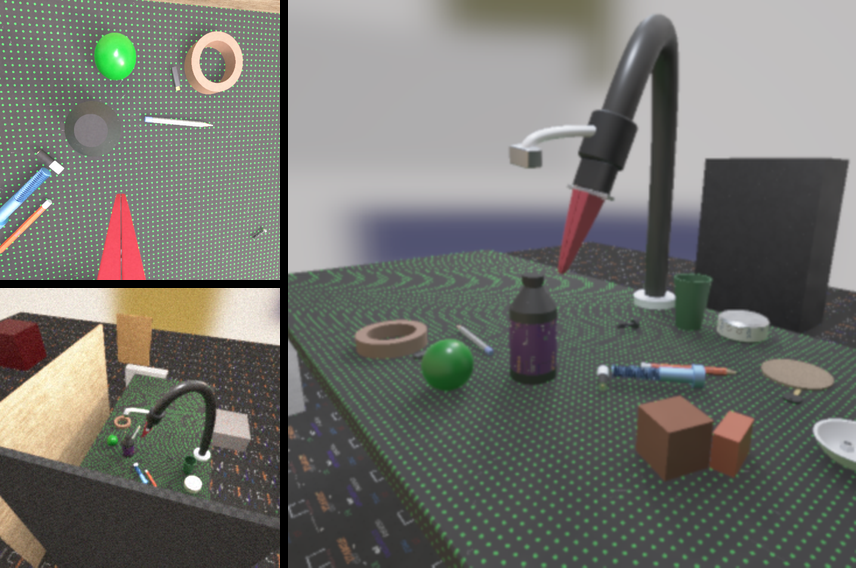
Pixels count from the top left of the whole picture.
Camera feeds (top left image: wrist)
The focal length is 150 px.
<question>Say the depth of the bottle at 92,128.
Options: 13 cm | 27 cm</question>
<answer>13 cm</answer>
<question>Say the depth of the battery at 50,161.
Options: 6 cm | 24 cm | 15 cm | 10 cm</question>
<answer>24 cm</answer>
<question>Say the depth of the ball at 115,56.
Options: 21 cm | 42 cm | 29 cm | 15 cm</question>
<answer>21 cm</answer>
